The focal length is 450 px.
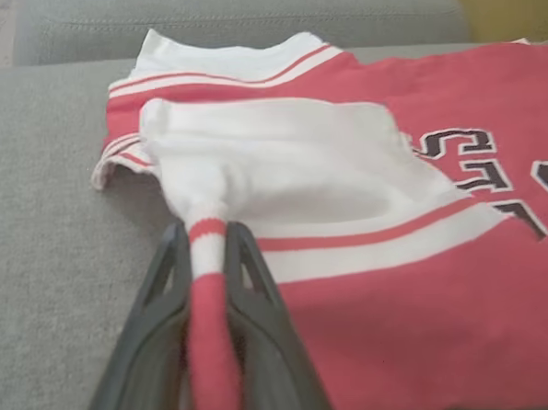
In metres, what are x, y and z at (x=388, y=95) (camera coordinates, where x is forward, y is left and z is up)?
(0.287, -0.069, 0.067)

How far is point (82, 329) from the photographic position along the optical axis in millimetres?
148

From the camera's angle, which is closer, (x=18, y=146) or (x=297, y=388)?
(x=297, y=388)

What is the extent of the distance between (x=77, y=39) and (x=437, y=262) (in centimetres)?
42.8

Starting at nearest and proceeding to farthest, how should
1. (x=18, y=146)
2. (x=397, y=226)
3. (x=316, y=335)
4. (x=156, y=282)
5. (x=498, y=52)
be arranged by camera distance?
(x=156, y=282) < (x=316, y=335) < (x=397, y=226) < (x=18, y=146) < (x=498, y=52)

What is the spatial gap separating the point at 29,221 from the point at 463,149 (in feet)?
0.708

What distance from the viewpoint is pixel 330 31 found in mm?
519

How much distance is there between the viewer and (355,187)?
14.4 centimetres

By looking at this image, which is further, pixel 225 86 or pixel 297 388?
pixel 225 86

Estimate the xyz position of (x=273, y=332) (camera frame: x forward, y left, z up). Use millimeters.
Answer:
(74, 0, -21)

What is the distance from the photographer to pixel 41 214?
183mm

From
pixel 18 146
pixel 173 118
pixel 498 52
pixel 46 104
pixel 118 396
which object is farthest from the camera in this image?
pixel 498 52

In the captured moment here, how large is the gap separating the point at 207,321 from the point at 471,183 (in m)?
0.182

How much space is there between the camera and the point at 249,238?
0.095 metres

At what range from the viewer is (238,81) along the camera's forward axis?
10.59 inches

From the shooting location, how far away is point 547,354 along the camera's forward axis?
14.4 cm

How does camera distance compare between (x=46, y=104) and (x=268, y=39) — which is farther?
(x=268, y=39)

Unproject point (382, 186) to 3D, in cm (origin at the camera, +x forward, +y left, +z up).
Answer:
(14.9, -3.4, 0.6)

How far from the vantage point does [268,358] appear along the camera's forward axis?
7.1 cm

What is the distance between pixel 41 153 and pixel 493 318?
0.203m

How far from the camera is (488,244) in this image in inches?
5.94

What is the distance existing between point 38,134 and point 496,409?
232 millimetres
